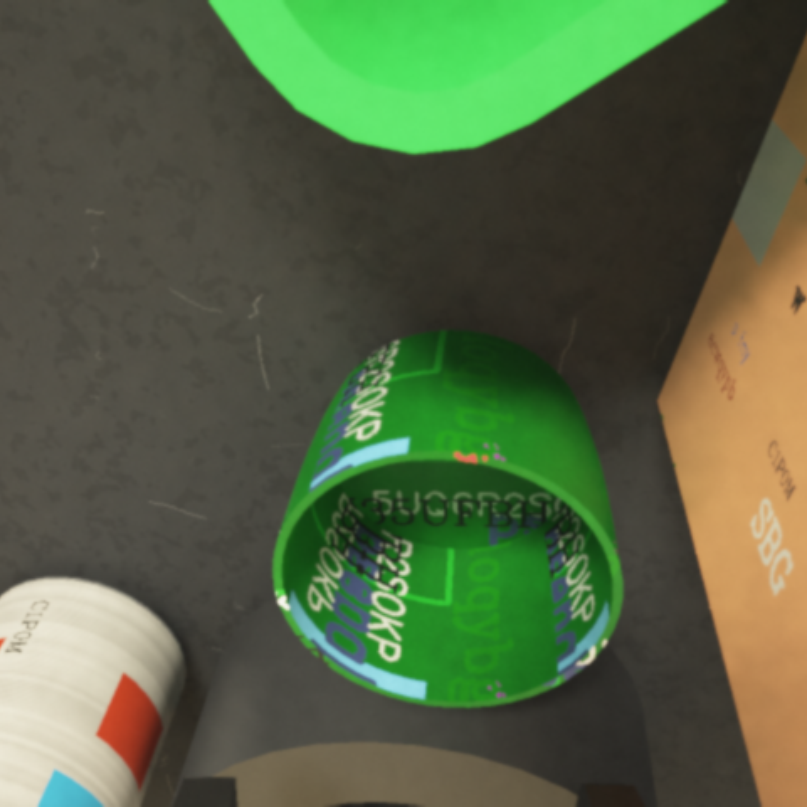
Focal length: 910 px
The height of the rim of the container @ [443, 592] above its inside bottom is 4.0 cm.
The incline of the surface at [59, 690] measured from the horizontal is 90 deg.
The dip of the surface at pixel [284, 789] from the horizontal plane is 0 deg.
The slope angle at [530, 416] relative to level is 88 deg.
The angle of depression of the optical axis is 57 deg.
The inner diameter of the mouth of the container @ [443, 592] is 5.6 cm.
